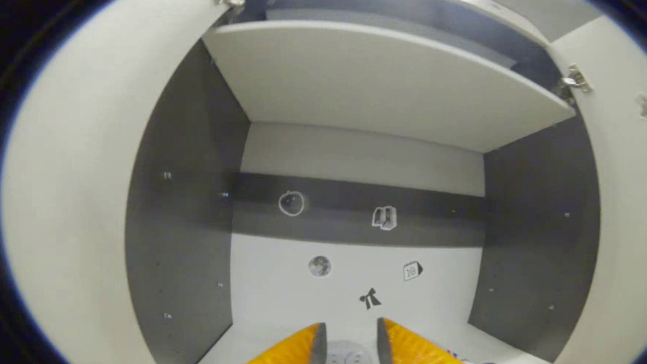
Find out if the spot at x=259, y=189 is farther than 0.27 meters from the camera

Yes.

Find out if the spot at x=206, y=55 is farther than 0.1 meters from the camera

Yes.

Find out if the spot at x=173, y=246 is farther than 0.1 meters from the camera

Yes.

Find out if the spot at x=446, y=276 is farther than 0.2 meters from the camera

Yes.

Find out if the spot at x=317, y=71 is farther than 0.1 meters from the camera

Yes.

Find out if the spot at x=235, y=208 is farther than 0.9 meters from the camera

No.

